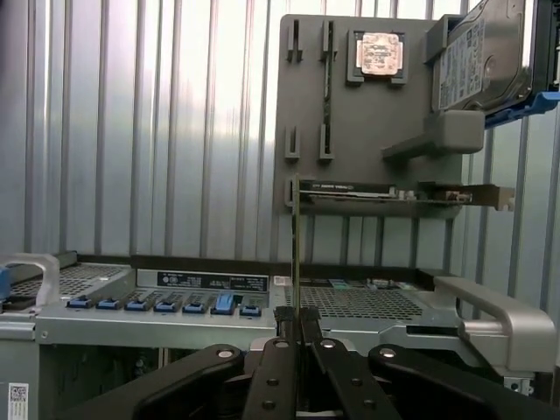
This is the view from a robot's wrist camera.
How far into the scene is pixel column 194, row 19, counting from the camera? 37.9cm
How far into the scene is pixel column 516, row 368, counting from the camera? 22.6cm
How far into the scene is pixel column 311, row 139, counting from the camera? 37.4cm
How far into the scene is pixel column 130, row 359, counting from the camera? 36.0cm
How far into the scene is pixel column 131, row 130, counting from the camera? 38.2cm
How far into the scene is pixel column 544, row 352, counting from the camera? 22.6cm
